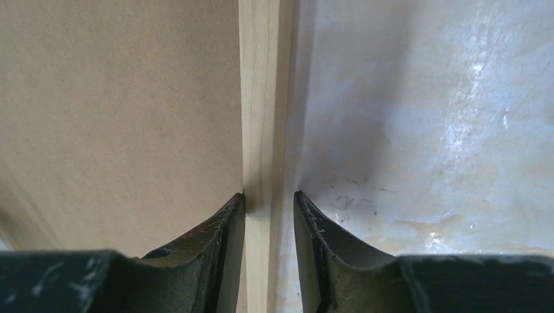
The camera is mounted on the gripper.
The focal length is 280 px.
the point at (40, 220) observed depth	287 millimeters
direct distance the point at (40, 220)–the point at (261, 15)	322 millimeters
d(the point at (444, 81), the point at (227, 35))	84 millimeters
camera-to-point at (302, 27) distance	106 millimeters
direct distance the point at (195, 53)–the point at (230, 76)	19 millimeters
